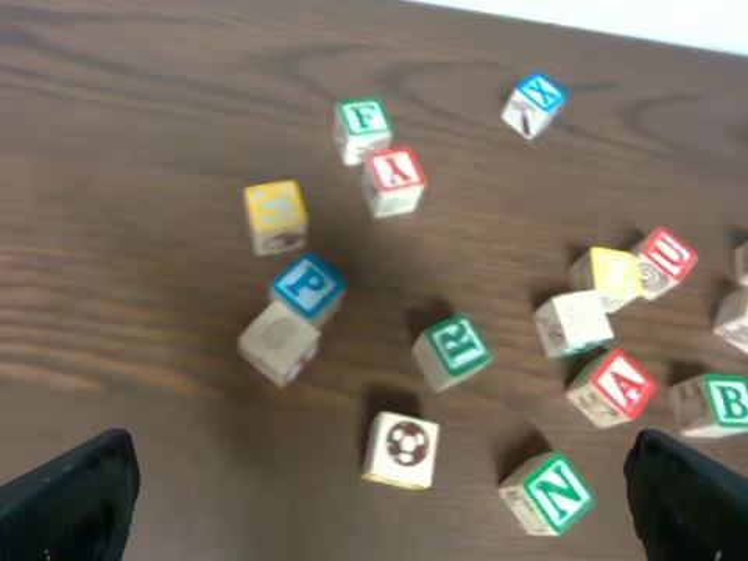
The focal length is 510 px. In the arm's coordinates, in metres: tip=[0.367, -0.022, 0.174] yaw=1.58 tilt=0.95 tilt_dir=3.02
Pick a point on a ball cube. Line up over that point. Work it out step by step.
Ball cube: pixel (402, 438)
Going straight down, the gripper lands at: (311, 511)
Offset right in the image ≈ 0.040 m
Offset up in the image ≈ 0.032 m
Image right, in the arm's axes = (cos(yaw), sin(yaw)) = (cos(1.58), sin(1.58)) = (-0.009, 1.000)
Image up, in the arm's axes = (-sin(yaw), cos(yaw)) = (-1.000, -0.009)
Move = offset right · image right + offset up · image up = 0.040 · (-0.009, 1.000) + 0.032 · (-1.000, -0.009) = (-0.032, 0.040) m
New position = tip + move = (0.367, -0.022) + (-0.032, 0.040) = (0.335, 0.018) m
Length of the move = √((-0.032)² + 0.040²) = 0.051 m
Lined up to begin with (within 0.02 m)? 0.051 ≥ 0.02, so no
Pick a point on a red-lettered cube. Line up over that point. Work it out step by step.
Red-lettered cube: pixel (393, 172)
Going straight down, the gripper lands at: (311, 511)
Offset right in the image ≈ 0.036 m
Offset up in the image ≈ 0.192 m
Image right, in the arm's axes = (cos(yaw), sin(yaw)) = (cos(1.58), sin(1.58)) = (-0.009, 1.000)
Image up, in the arm's axes = (-sin(yaw), cos(yaw)) = (-1.000, -0.009)
Move = offset right · image right + offset up · image up = 0.036 · (-0.009, 1.000) + 0.192 · (-1.000, -0.009) = (-0.192, 0.034) m
New position = tip + move = (0.367, -0.022) + (-0.192, 0.034) = (0.175, 0.012) m
Length of the move = √((-0.192)² + 0.034²) = 0.195 m
Lined up to begin with (within 0.02 m)? 0.195 ≥ 0.02, so no
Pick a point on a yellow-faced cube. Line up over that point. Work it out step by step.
Yellow-faced cube: pixel (275, 204)
Going straight down, the gripper lands at: (311, 511)
Offset right in the image ≈ -0.034 m
Offset up in the image ≈ 0.158 m
Image right, in the arm's axes = (cos(yaw), sin(yaw)) = (cos(1.58), sin(1.58)) = (-0.009, 1.000)
Image up, in the arm's axes = (-sin(yaw), cos(yaw)) = (-1.000, -0.009)
Move = offset right · image right + offset up · image up = -0.034 · (-0.009, 1.000) + 0.158 · (-1.000, -0.009) = (-0.158, -0.035) m
New position = tip + move = (0.367, -0.022) + (-0.158, -0.035) = (0.209, -0.057) m
Length of the move = √((-0.158)² + (-0.035)²) = 0.162 m
Lined up to begin with (within 0.02 m)? 0.162 ≥ 0.02, so no
